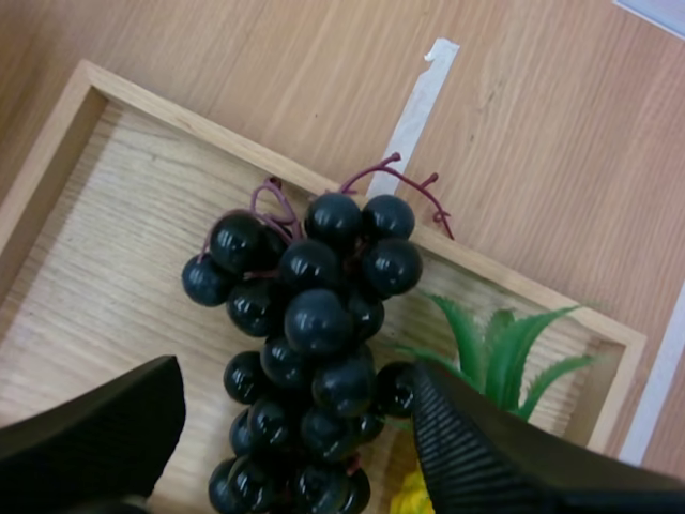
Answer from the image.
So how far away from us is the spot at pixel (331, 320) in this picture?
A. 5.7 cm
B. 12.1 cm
B. 12.1 cm
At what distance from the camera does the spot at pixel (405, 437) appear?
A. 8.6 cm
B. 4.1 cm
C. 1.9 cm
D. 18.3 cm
D. 18.3 cm
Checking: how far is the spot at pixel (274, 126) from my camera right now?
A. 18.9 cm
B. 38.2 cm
A. 18.9 cm
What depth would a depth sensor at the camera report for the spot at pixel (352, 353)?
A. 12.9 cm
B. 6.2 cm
A. 12.9 cm
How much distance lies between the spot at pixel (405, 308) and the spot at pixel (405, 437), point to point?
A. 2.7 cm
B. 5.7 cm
B. 5.7 cm
